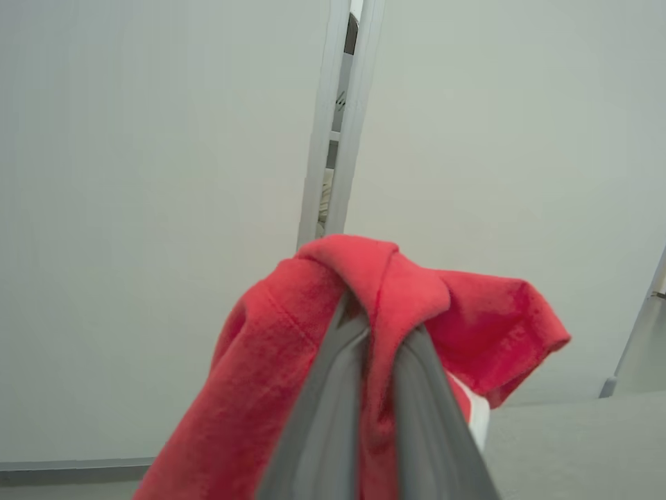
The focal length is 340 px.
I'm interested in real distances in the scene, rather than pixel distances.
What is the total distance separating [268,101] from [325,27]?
5.84 inches

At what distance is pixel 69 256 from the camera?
59.7 centimetres

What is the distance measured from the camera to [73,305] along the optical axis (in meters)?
0.619

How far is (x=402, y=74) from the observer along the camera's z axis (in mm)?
614

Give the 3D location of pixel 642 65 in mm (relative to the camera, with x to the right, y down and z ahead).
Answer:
(680, -411, 695)

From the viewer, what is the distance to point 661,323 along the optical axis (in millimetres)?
2258

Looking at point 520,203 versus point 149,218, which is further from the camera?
point 520,203

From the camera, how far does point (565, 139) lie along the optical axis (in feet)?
2.320

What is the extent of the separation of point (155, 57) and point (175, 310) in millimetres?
413

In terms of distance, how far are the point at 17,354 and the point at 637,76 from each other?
136.3 cm

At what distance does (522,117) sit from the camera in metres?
0.676

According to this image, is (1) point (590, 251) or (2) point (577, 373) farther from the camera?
(2) point (577, 373)

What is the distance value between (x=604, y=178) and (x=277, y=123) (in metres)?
0.749

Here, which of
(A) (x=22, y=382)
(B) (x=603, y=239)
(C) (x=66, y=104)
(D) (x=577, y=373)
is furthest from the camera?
(D) (x=577, y=373)

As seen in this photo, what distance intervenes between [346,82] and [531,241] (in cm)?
53.3

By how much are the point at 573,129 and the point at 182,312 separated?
2.910 ft

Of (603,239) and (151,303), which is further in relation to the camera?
(603,239)

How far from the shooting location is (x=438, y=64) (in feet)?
2.032

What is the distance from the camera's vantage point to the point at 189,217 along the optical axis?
617mm

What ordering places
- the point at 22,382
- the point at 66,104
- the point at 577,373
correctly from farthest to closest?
the point at 577,373 > the point at 22,382 > the point at 66,104

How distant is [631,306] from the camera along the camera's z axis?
2.910 feet

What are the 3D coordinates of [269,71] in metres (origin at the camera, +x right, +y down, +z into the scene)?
(-0.100, -0.284, 0.575)

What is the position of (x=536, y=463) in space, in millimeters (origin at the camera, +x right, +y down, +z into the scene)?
(264, 277, 395)
